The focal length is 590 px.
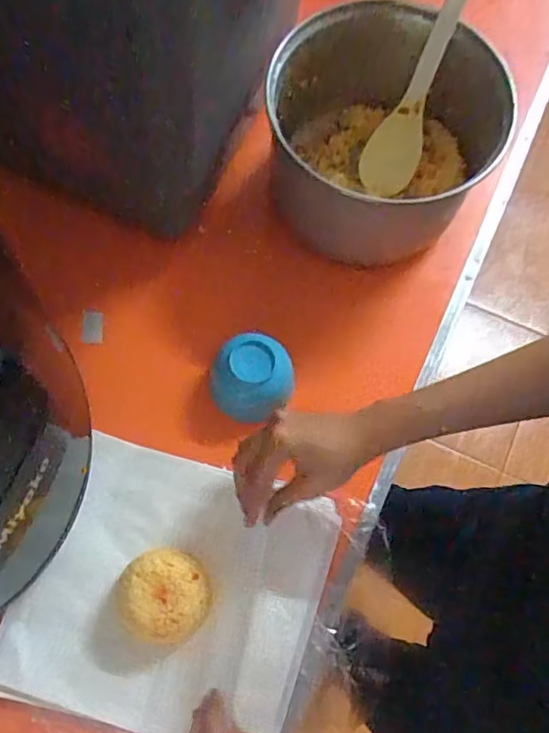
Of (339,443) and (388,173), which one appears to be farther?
(388,173)

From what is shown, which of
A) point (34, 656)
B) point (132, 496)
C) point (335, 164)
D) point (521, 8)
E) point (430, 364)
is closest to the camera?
point (34, 656)

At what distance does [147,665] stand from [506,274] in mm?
1573

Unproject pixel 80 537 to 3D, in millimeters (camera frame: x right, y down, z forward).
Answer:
(-189, 172, 530)

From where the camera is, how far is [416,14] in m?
0.68

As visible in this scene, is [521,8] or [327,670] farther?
[521,8]

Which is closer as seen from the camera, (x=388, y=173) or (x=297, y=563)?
(x=297, y=563)

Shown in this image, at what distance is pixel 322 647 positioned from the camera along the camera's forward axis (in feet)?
1.66

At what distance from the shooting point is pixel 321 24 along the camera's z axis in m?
0.65

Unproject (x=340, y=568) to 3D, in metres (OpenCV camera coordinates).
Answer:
(0.059, 0.200, 0.533)

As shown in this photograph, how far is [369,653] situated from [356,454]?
0.613 feet

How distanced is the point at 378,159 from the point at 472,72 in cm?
11.6

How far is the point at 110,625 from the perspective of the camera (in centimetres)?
50.0

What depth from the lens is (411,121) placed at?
2.291ft

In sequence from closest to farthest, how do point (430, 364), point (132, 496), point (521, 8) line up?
1. point (132, 496)
2. point (430, 364)
3. point (521, 8)

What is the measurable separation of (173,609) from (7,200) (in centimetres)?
45.0

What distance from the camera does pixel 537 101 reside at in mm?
803

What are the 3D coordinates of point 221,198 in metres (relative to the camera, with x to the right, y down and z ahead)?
(-0.063, -0.164, 0.670)

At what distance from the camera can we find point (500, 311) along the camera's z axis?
166.4 centimetres

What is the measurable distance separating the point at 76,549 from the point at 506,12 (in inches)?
35.69

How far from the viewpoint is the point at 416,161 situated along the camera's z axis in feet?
2.33

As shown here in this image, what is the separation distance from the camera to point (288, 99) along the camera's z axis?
712 millimetres

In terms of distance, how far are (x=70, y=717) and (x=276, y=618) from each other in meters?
0.20
